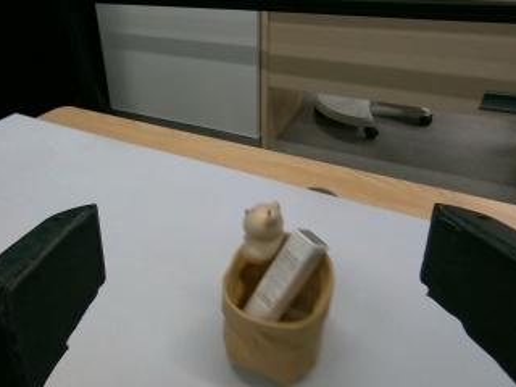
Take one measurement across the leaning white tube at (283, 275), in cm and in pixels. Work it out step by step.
Actual size ≈ 2.3 cm
Edges: (270, 266), (300, 287)
Size in the image = sqrt((300 - 270)^2 + (287 - 266)^2) = 37 px
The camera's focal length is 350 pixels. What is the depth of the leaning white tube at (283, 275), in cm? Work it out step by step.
Distance = focal length * actual size / size in the image = 350 * 2.3 / 37 = 21.8 cm
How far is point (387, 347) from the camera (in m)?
0.25
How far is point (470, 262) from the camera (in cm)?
7.8
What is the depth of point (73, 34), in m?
1.24
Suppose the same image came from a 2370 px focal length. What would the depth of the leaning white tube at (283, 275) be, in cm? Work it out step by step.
Distance = focal length * actual size / size in the image = 2370 * 2.3 / 37 = 147.3 cm
